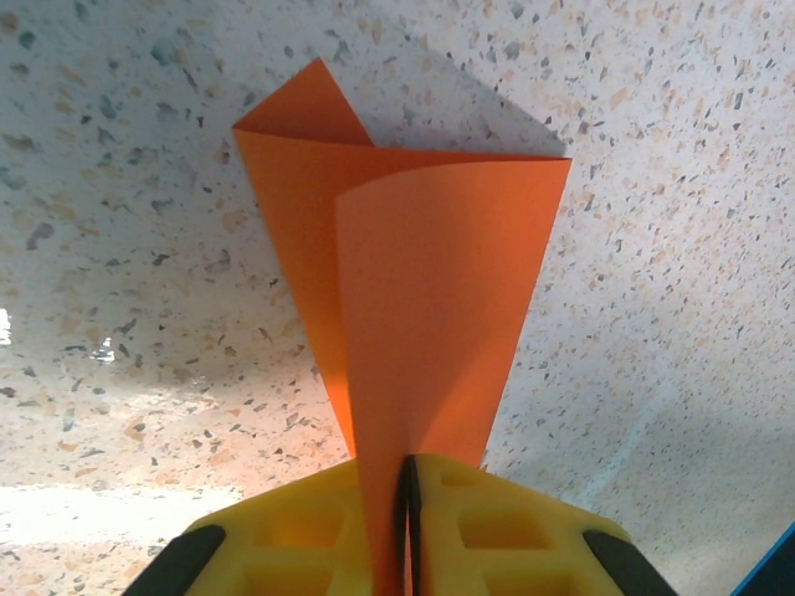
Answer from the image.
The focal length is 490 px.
Q1. Robot, how far are your fingertips from the layered orange paper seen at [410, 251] in cm? Digits only.
A1. 4.3

